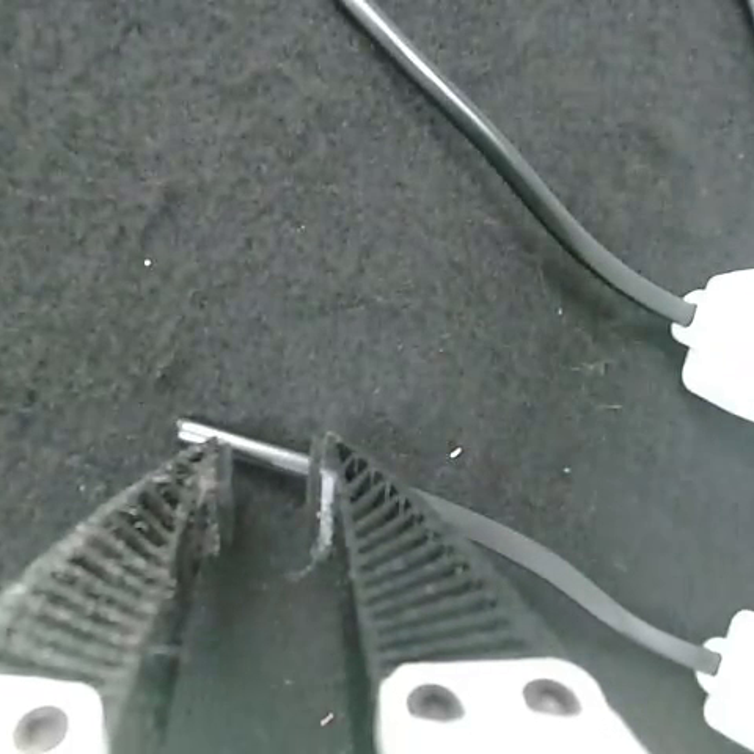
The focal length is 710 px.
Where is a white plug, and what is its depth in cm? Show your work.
Location: (740, 368)
Opposite edges: (735, 272), (735, 413)
Span in pixels = 413 - 272 = 141 px
Real span ~ 3.1 cm
Distance = focal length * real span / span in pixels = 710 * 3.1 / 141 = 15.6 cm
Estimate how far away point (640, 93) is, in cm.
15.7
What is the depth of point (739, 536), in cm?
16.2
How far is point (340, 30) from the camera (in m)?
0.14
